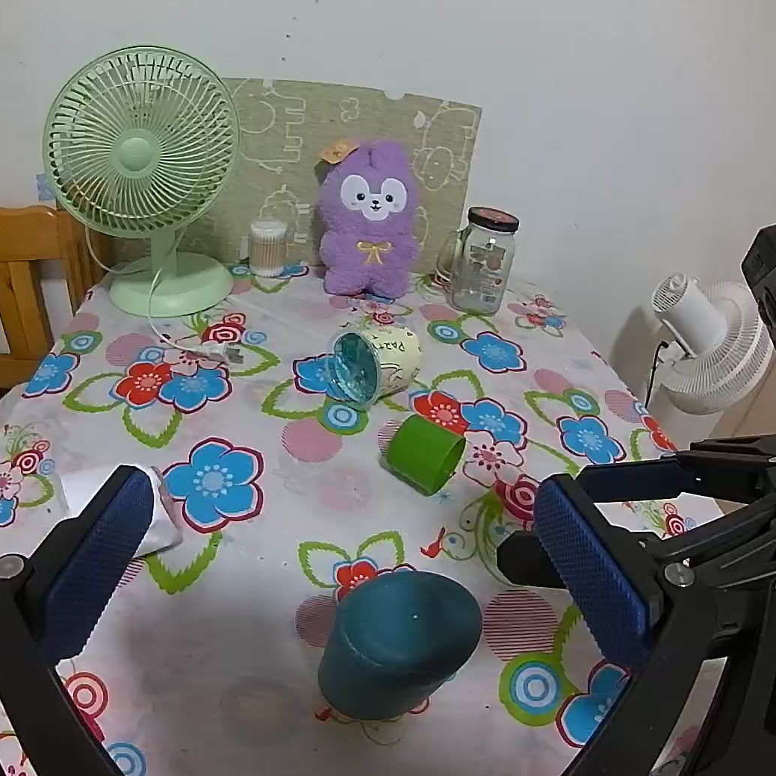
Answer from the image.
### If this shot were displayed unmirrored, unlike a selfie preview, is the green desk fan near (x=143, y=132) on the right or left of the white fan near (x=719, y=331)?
Left.

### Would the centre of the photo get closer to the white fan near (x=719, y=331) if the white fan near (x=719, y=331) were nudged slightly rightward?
No.

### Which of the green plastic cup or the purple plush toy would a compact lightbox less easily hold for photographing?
The purple plush toy.

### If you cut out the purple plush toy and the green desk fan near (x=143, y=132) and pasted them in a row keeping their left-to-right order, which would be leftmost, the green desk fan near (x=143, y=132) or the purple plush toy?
The green desk fan.

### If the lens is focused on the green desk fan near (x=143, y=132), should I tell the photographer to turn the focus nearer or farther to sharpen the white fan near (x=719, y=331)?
Farther.

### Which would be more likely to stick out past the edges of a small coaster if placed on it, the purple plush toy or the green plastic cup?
The purple plush toy.

